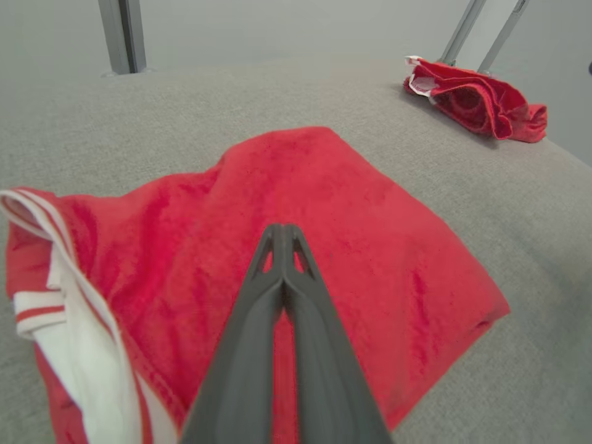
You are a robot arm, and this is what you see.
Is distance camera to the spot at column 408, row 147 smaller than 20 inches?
Yep.
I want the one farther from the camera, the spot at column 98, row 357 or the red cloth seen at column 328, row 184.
red cloth seen at column 328, row 184
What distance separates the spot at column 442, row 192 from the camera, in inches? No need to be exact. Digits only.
10
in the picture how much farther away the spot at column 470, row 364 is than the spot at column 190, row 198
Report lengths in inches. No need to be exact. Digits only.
1
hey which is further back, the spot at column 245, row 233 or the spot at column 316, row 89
spot at column 316, row 89
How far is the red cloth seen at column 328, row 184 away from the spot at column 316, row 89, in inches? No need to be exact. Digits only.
7
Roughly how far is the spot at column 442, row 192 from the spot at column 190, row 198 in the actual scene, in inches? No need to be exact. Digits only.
8
